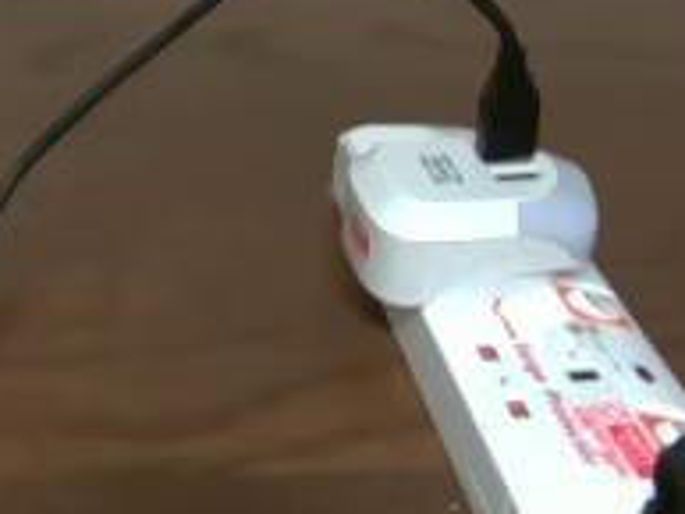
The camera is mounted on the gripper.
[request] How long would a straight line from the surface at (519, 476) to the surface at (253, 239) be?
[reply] Estimated: 5.5 inches.
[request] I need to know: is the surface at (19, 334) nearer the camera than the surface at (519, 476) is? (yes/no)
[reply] No.
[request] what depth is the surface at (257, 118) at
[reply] About 19.0 inches.
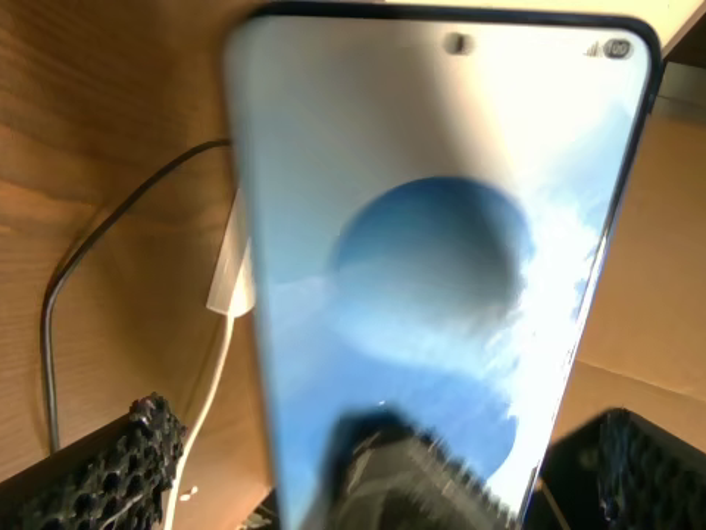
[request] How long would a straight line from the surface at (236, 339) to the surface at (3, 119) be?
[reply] Estimated: 12.7 inches.
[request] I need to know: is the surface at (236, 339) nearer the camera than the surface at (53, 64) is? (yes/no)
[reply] No.
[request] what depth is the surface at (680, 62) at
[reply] About 26.8 inches.
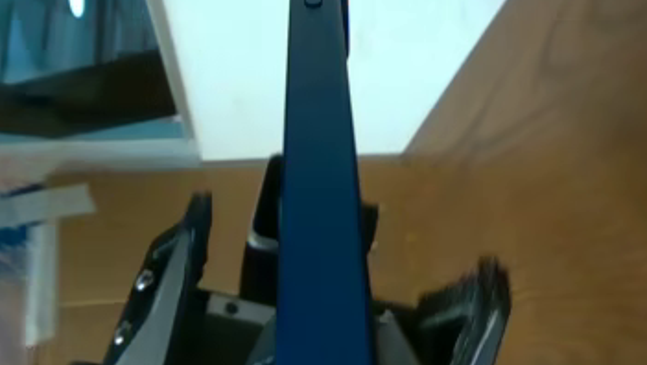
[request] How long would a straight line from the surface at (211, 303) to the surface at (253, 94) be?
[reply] Estimated: 21.6 inches.
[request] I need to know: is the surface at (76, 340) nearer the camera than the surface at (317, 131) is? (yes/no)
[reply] No.
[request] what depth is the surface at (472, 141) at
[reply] About 28.1 inches.
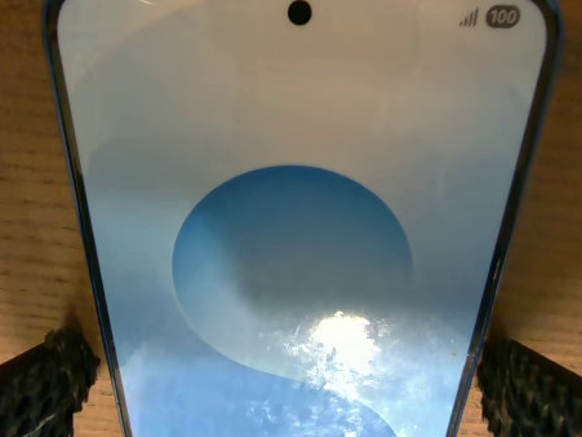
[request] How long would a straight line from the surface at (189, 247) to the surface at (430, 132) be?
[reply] Estimated: 1.8 inches.
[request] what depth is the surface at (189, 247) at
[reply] About 2.9 inches.
